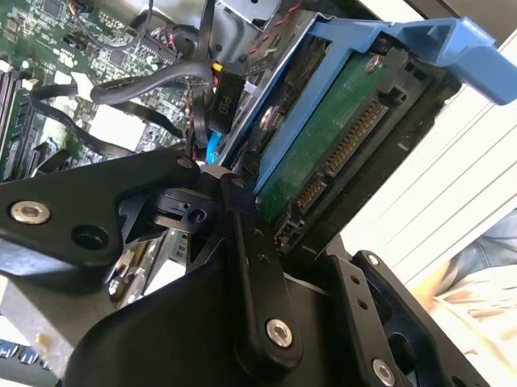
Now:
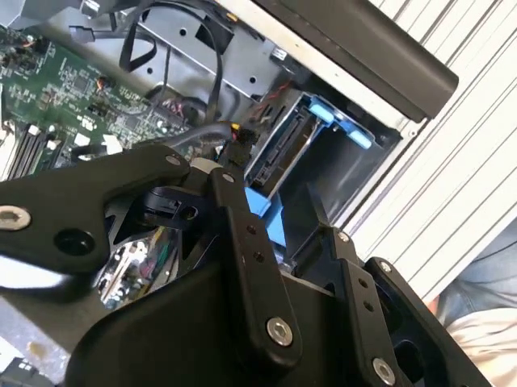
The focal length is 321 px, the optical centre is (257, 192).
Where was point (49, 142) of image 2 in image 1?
[24, 81]
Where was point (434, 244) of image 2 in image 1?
[458, 201]
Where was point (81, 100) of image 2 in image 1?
[56, 29]
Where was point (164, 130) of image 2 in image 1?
[155, 67]
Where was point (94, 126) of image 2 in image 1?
[74, 62]
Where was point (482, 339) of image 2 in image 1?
[493, 295]
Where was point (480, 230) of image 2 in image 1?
[513, 186]
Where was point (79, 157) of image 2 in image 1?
[41, 99]
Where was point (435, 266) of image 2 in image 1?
[455, 224]
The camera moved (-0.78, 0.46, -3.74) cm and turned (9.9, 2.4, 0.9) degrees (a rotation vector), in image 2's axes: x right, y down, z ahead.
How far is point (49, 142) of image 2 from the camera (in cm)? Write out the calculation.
In image 1: (24, 81)
Lens distortion: small
Corrected for the turn = (24, 81) rotated by (-9.9, -2.4, -0.9) degrees = (12, 141)
Disparity in x = 12 - 49 = -37 px
Pixels from centre = 12 - 257 = -245 px
Depth = (focal length · move right - pixels from centre · move ahead) / disparity = (321 · (-0.78) - (-245) · (-3.74)) / (-37) = (-250.38 - 916.3) / (-37) = -1166.68 / (-37) = 31.5 cm
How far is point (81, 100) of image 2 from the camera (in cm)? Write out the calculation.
In image 1: (56, 29)
Lens distortion: small
Corrected for the turn = (56, 29) rotated by (-9.9, -2.4, -0.9) degrees = (49, 94)
Disparity in x = 49 - 81 = -32 px
Pixels from centre = 49 - 257 = -208 px
Depth = (focal length · move right - pixels from centre · move ahead) / disparity = (321 · (-0.78) - (-208) · (-3.74)) / (-32) = (-250.38 - 777.92) / (-32) = -1028.3 / (-32) = 32.1 cm
